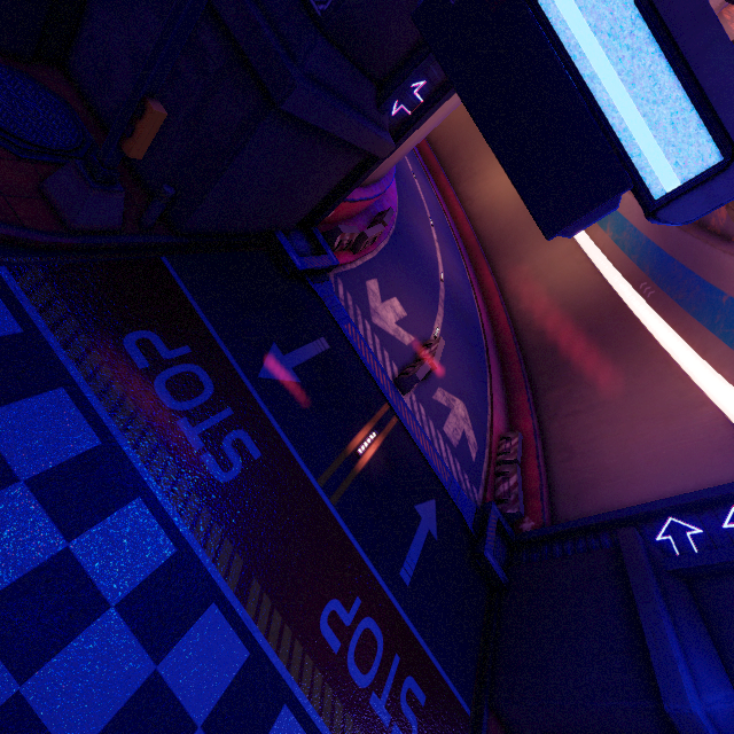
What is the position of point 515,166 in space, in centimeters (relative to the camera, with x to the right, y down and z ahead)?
(141, -191, 350)

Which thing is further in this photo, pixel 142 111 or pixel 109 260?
pixel 109 260

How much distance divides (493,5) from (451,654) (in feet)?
36.1

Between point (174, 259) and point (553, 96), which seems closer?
point (553, 96)

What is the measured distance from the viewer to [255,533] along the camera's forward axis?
6.14 m

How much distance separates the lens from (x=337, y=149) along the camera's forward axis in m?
8.34

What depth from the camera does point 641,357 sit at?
703 inches

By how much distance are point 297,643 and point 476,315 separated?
77.3 ft

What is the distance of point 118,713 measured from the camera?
158 inches

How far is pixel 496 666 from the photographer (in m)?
8.89

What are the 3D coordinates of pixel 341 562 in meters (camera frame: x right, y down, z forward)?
(-0.51, 3.84, 7.21)

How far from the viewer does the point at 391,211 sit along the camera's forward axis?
59.1ft

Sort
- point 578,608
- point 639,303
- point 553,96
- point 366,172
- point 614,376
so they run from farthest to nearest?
point 639,303 > point 614,376 > point 366,172 > point 578,608 > point 553,96

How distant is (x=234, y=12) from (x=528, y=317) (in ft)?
82.9

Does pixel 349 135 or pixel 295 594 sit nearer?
pixel 295 594

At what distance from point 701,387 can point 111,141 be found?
20.3 m

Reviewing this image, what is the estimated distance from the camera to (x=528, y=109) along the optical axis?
3.32m

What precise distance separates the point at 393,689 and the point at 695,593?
706 centimetres

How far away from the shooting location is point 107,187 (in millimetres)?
5859

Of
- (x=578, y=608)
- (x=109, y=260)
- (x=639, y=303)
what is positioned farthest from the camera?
(x=639, y=303)

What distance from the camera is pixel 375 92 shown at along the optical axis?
7.83 m

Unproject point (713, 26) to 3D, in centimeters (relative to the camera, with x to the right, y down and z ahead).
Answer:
(259, -254, 274)

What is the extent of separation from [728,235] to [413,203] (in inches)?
717
